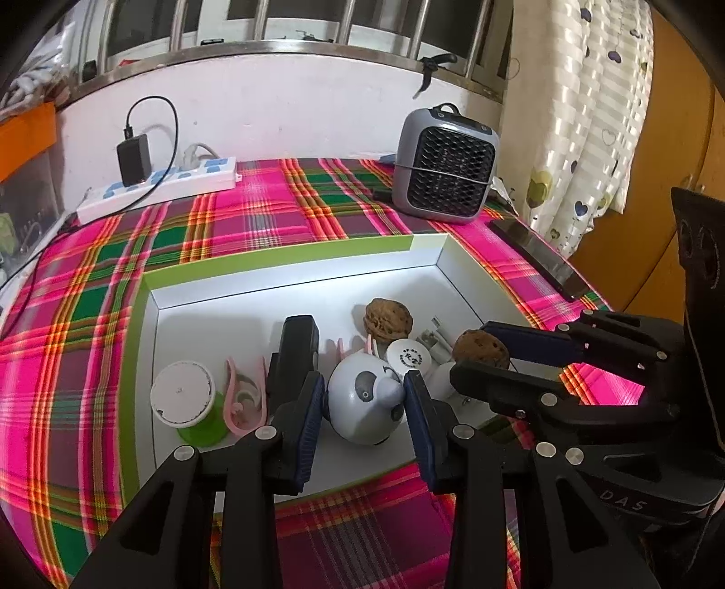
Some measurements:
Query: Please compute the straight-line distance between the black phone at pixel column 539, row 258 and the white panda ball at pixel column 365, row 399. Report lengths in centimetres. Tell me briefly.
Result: Roughly 31.5cm.
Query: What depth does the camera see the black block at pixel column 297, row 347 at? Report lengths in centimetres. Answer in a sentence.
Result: The depth is 13.8cm.
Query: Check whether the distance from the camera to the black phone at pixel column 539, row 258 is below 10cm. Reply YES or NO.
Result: NO.
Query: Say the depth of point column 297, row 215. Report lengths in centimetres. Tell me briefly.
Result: About 28.5cm from the camera.
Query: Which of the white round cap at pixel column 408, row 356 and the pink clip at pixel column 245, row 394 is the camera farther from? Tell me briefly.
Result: The white round cap.
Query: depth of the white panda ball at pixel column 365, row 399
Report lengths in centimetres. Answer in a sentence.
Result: That's 10.9cm.
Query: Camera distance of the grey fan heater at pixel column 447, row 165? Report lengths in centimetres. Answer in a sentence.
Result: Its depth is about 27.1cm.
